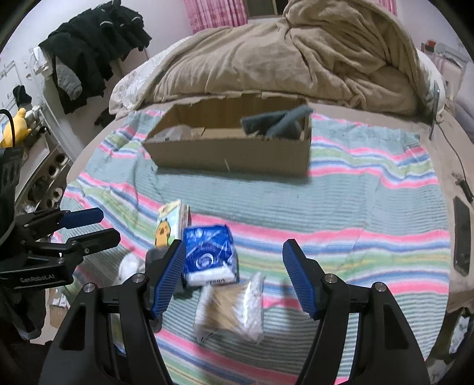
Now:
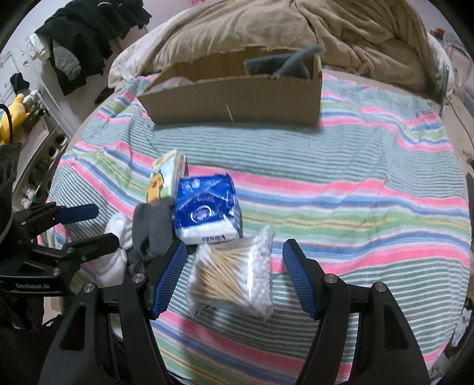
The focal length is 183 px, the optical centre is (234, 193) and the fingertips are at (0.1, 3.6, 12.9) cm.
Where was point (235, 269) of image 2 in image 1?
[233, 306]
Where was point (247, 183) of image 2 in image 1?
[242, 232]
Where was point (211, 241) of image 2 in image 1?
[213, 283]
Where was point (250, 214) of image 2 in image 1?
[245, 258]
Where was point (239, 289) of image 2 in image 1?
[237, 322]
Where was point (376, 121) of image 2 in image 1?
[362, 166]
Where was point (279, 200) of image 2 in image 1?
[270, 247]
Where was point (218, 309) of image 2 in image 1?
[220, 336]
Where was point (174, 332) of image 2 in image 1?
[181, 353]
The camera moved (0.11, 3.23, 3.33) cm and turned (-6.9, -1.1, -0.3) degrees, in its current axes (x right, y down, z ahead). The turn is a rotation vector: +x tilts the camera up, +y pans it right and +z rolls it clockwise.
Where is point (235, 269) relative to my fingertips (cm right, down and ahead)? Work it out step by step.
Same point in image 1: (233, 306)
Lens distortion: too large to triangulate
Estimated depth ≈ 12.9 cm
Right of the camera ≈ 0.1 cm
Down from the camera ≈ 5.6 cm
From the fingertips = (right, down, depth) - fingertips = (0.1, 5.6, 12.9) - (0.1, 3.6, 12.9) = (0.0, 2.0, 0.0) cm
Between the fingers? no
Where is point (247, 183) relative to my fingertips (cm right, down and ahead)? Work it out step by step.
Same point in image 1: (242, 232)
Lens distortion: small
Without the rotation = (242, 232) rotated by (6.9, 1.1, 0.3) degrees = (245, 210)
Parallax in y = 210 - 183 = 27 px
Pixels from centre = 210 - 193 = 17 px
Depth = (focal length · move down - pixels from centre · move ahead) / parallax = (183 · 3.23 - 17 · 3.33) / 27 = (591.09 - 56.61) / 27 = 534.48 / 27 = 19.8 cm
Right of the camera = (x - centre x) · depth / focal length = (247 - 234) · 19.8 / 183 = 1.4 cm
Down from the camera = (y - centre y) · depth / focal length = (183 - 193) · 19.8 / 183 = -1.1 cm
From the fingertips = (right, down, depth) - fingertips = (1.4, -1.1, 19.8) - (0.1, 3.6, 12.9) = (1.3, -4.7, 6.9) cm
Between the fingers? no
